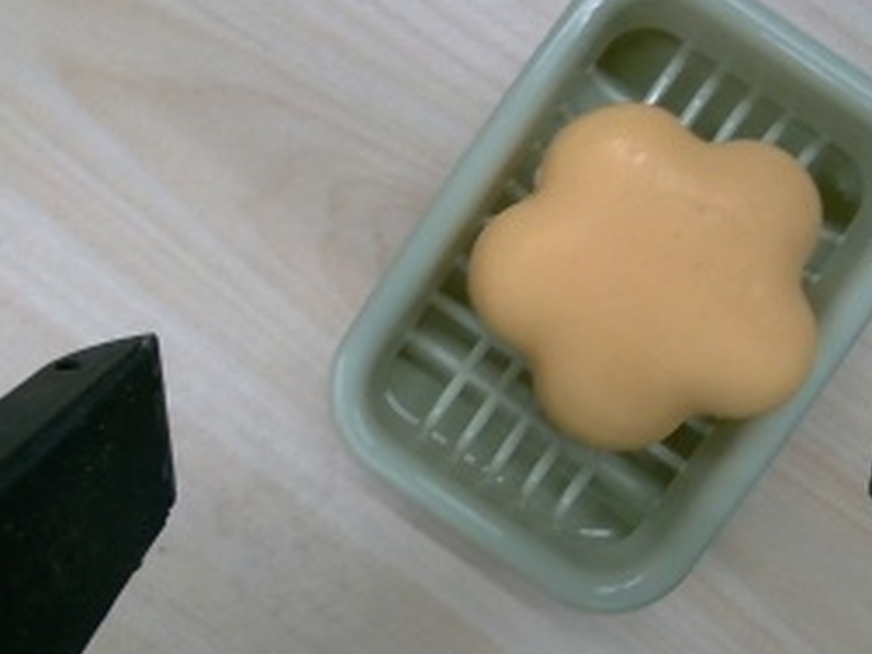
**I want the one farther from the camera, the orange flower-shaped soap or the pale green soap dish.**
The pale green soap dish

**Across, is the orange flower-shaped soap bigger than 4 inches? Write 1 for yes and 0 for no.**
0

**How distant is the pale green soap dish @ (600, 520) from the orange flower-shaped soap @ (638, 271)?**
Approximately 2.5 inches

